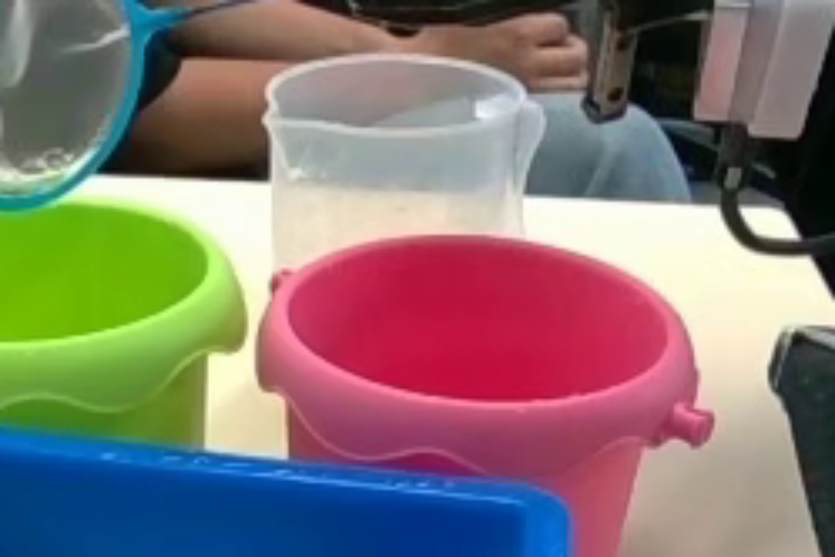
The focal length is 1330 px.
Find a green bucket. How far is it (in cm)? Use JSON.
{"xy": [45, 303], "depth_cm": 42.3}
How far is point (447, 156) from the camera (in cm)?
42.1
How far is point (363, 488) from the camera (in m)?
0.303
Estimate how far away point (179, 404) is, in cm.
36.4
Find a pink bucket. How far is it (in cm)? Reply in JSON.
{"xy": [447, 353], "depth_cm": 39.6}
